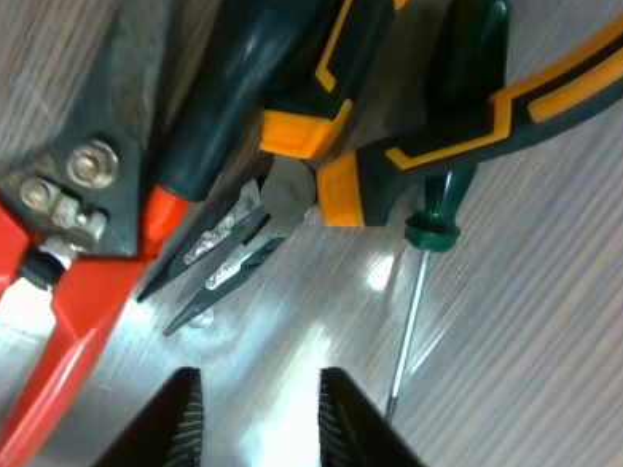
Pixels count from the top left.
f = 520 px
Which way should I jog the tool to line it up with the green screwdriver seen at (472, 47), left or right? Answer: Right.
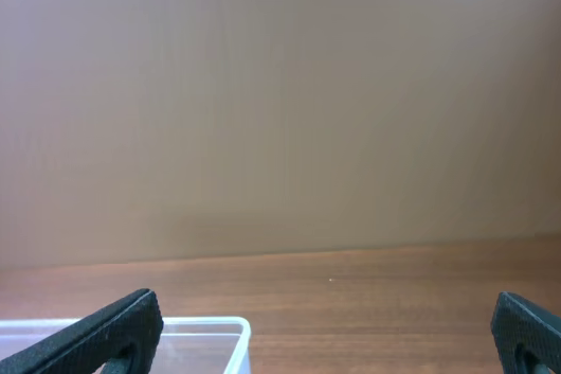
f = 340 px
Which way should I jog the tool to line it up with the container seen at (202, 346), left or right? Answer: Left.
